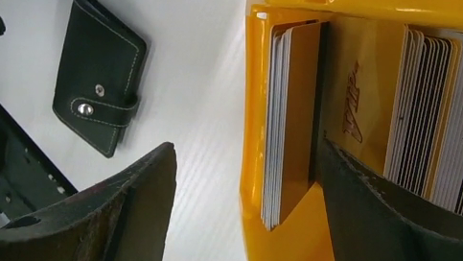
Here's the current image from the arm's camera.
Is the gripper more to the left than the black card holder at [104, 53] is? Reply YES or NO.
NO

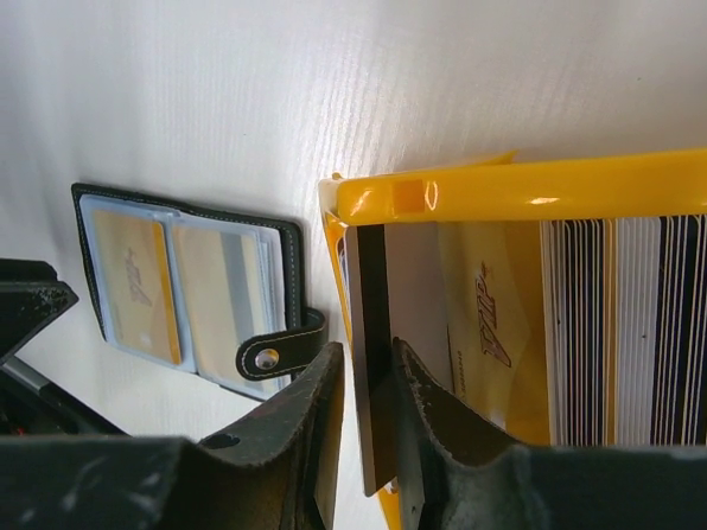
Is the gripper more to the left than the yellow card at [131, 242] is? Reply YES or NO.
NO

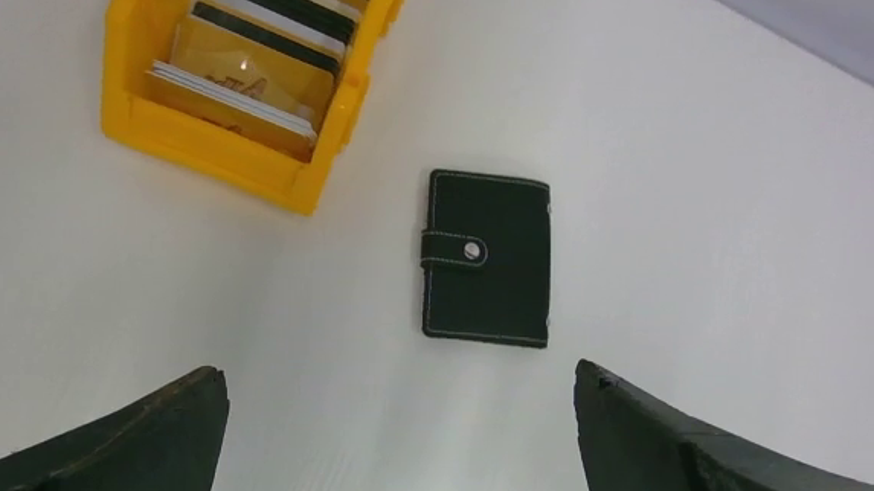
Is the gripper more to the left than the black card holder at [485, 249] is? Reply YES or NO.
YES

